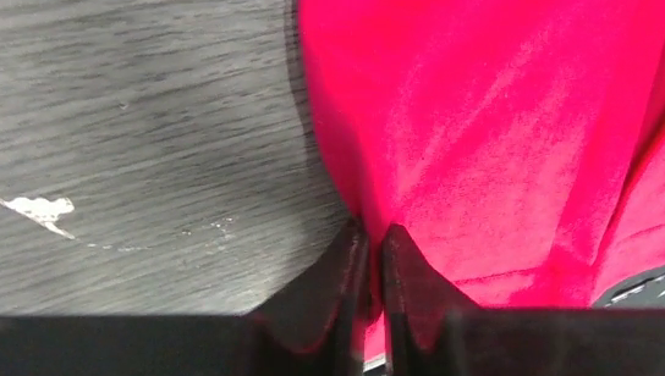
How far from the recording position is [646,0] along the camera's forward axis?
14.0 centimetres

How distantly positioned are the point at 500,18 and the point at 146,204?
0.10m

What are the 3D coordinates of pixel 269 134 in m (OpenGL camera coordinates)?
(-0.014, 0.012, -0.124)

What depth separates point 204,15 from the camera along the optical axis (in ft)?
0.34

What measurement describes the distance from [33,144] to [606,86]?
0.15 metres

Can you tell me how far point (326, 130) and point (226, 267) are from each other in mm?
46

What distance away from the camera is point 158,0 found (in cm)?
10.0

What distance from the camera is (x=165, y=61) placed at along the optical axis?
107mm

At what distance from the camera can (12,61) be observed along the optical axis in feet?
0.32

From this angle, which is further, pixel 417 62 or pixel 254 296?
pixel 254 296

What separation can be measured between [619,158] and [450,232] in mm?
64

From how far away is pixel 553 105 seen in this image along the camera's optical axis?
14.7 cm

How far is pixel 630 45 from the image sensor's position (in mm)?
147

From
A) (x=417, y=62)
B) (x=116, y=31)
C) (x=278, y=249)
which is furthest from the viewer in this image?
(x=278, y=249)

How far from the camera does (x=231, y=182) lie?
127 millimetres

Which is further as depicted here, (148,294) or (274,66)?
(148,294)

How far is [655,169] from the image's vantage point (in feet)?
0.57

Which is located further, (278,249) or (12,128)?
(278,249)

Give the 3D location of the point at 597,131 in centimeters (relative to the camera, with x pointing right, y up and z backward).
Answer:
(8.4, 1.8, -15.9)

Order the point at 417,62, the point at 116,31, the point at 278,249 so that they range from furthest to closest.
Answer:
the point at 278,249, the point at 417,62, the point at 116,31

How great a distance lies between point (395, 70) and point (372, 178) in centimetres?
2.7

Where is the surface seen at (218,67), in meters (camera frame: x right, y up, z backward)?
(-0.023, 0.025, -0.111)
